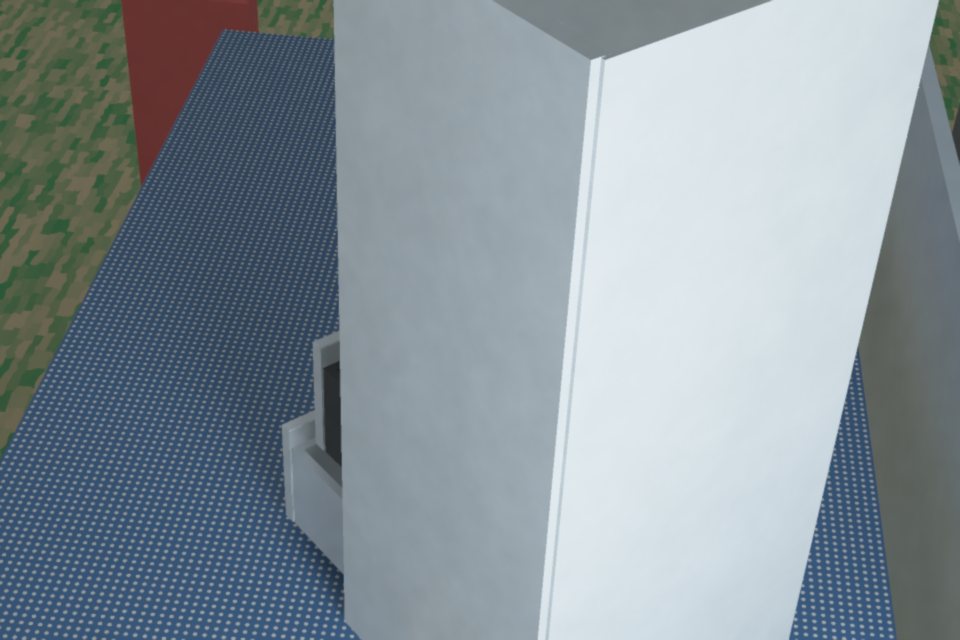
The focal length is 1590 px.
Query: The spot at column 899, row 592 closer than the spot at column 195, row 3? Answer yes or no.
Result: yes
Query: Distance of the spot at column 402, row 11 from the lens? Roughly is fine. Tell me briefly.
Result: Close to 1.0 meters.
Query: Depth check: is the spot at column 140, row 321 in front of the spot at column 808, row 573 from the camera's point of view? Answer yes or no.
Result: no
Query: From where this photo was taken, how far away is the spot at column 558, row 461? Roughly is fine. Tell me briefly.
Result: Its depth is about 1.0 meters.
